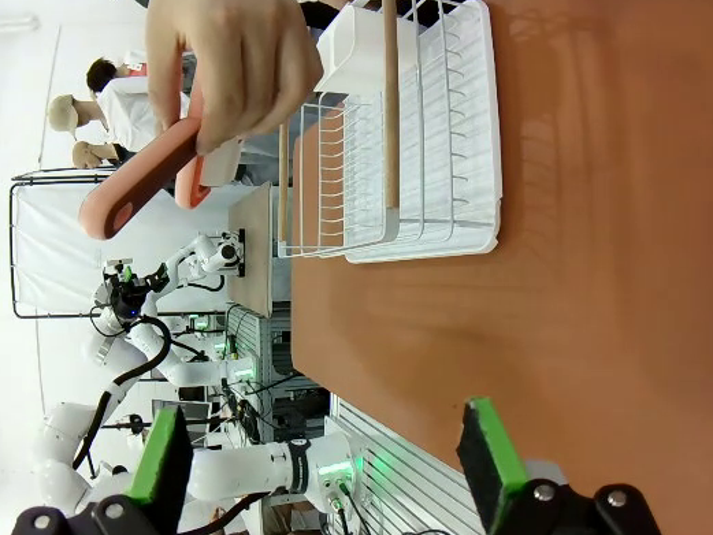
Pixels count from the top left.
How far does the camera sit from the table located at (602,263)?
Approx. 412 millimetres

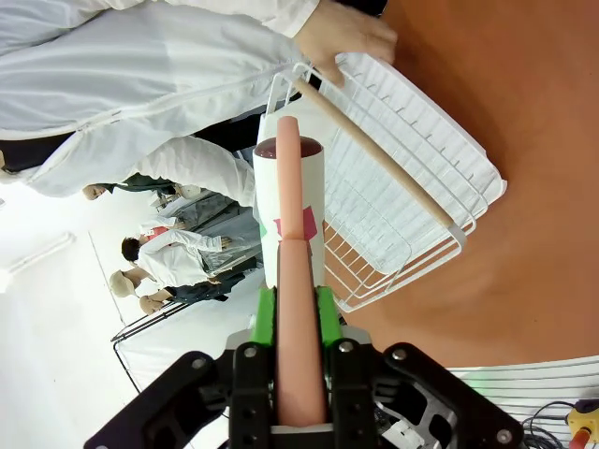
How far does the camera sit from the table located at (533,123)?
Approx. 324 millimetres

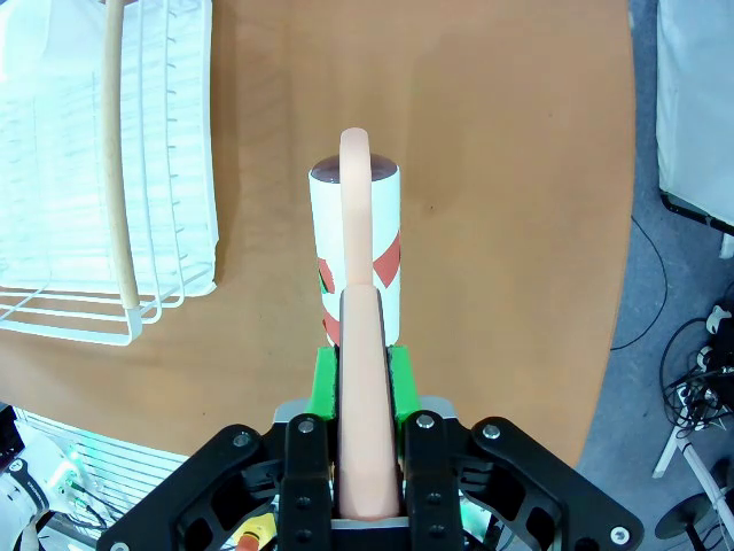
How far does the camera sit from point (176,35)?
Approx. 335 millimetres

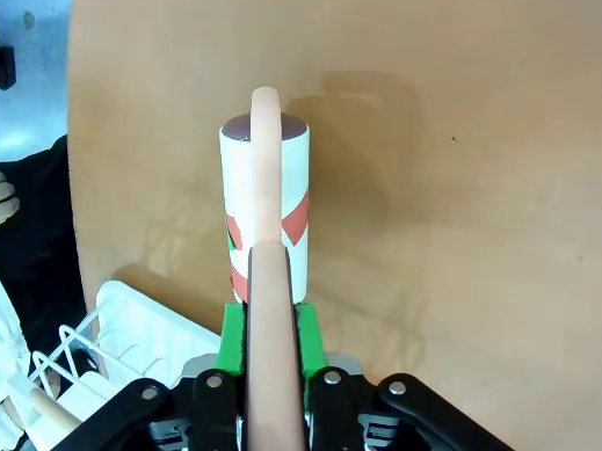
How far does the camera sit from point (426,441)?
Approx. 91 millimetres

